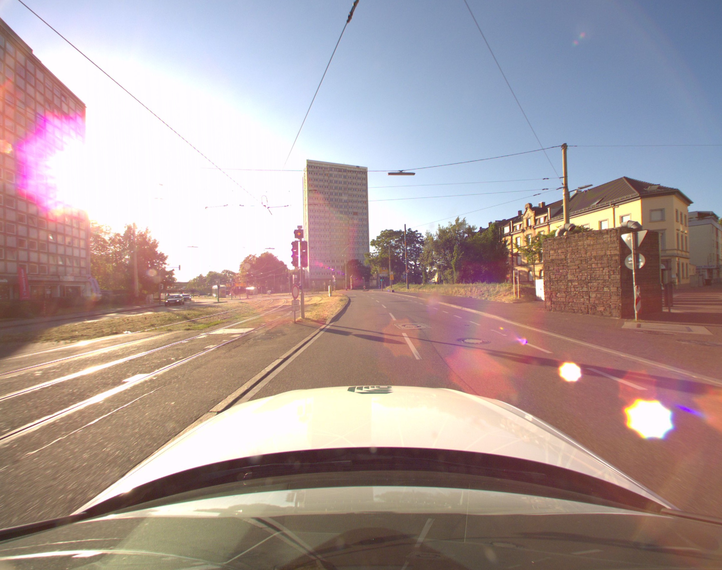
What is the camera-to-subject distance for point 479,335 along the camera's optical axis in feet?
26.2

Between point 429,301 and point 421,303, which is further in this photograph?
point 429,301

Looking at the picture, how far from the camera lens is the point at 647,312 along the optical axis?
1130 cm

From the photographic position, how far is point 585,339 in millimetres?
7001

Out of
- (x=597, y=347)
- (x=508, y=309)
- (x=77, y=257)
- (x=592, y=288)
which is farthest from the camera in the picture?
(x=77, y=257)

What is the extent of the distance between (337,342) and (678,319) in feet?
40.5

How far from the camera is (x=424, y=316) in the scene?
41.6 ft

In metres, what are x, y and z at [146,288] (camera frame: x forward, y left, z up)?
(56.52, 45.95, -1.00)

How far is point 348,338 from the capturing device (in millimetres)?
7848

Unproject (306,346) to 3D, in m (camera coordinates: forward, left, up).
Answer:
(6.90, 1.52, -1.59)

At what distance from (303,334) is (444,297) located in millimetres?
18920

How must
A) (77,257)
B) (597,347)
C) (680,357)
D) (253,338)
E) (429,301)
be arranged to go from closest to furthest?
(680,357) → (597,347) → (253,338) → (429,301) → (77,257)

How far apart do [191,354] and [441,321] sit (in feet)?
27.5

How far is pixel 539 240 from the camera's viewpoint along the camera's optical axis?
26296mm

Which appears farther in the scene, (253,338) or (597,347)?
(253,338)

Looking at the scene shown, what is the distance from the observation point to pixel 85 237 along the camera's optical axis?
1668 inches

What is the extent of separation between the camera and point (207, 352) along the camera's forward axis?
6385mm

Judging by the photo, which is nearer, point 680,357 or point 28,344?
point 680,357

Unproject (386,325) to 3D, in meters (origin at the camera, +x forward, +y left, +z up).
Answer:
(10.17, -0.75, -1.55)

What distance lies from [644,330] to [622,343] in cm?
270

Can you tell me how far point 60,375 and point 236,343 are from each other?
3.18 meters

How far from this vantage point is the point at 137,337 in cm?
891

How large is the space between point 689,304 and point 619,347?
15.8m
